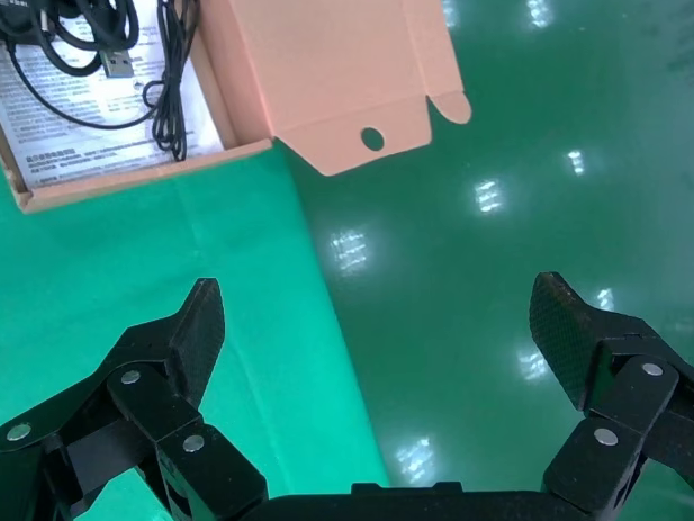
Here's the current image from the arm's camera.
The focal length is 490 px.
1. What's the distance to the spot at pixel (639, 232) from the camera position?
0.967 m
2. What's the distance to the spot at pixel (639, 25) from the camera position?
1.044 m
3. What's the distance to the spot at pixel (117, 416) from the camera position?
0.096 m
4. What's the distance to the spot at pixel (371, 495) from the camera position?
0.069 m
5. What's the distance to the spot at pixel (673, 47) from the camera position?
1.160 m
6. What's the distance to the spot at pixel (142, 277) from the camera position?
0.378 m
